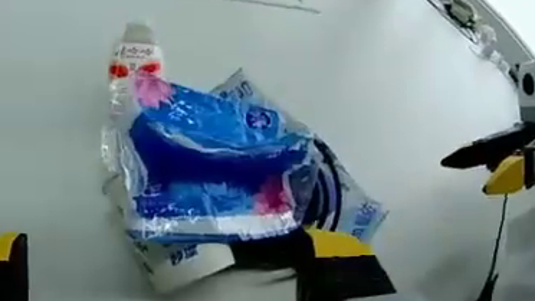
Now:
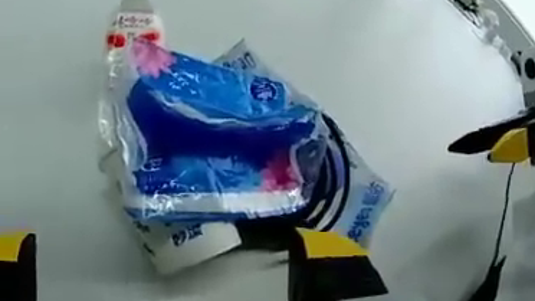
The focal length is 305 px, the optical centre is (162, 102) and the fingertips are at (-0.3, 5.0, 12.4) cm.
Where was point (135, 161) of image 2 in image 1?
[136, 187]
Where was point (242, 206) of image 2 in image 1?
[236, 228]
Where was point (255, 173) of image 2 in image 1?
[248, 197]
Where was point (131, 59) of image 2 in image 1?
[133, 91]
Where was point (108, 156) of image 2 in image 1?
[111, 180]
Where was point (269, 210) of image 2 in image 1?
[262, 232]
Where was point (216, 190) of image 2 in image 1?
[211, 214]
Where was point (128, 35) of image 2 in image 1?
[130, 66]
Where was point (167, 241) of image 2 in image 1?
[165, 260]
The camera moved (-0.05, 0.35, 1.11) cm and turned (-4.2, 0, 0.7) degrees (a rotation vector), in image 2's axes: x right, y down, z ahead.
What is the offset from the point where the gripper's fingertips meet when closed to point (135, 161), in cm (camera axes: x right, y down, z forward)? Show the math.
In image 1: (136, 187)
Lens distortion: small
Corrected for the turn = (136, 187) rotated by (4.2, 0, -0.7) degrees = (137, 164)
Disparity in y = 164 − 161 = 3 px, too small to triangulate
Depth ≈ 15.3 cm
Right of the camera = (x − centre x) × depth ÷ focal length = (135 − 162) × 15.3 ÷ 305 = -1.4 cm
Down from the camera = (y − centre y) × depth ÷ focal length = (161 − 102) × 15.3 ÷ 305 = 3.0 cm
From the fingertips = (right, down, depth) − fingertips = (-1.4, 3.0, 15.3) − (-0.3, 5.0, 12.4) = (-1.1, -2.0, 2.9) cm
Would the fingertips close on that exact spot? no
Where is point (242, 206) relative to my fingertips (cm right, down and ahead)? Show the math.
In image 1: (236, 228)
Lens distortion: too large to triangulate
Depth ≈ 16.4 cm
Right of the camera ≈ 4.6 cm
Down from the camera ≈ 6.0 cm
From the fingertips = (right, down, depth) − fingertips = (4.6, 6.0, 16.4) − (-0.3, 5.0, 12.4) = (4.9, 1.0, 4.0) cm
Would the fingertips close on that exact spot? no
